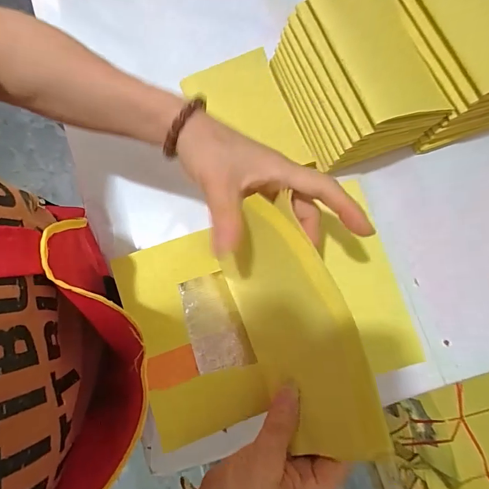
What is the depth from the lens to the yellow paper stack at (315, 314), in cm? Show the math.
Opposite edges: (248, 197), (353, 462)
Actual size across the line of sight ≈ 19.3 cm
Apparent size = √((353 − 248)² + (462 − 197)²) = 285 px
Focal length ≈ 380 px
Distance = focal length × actual size ÷ apparent size = 380 × 19.3 ÷ 285 = 25.7 cm
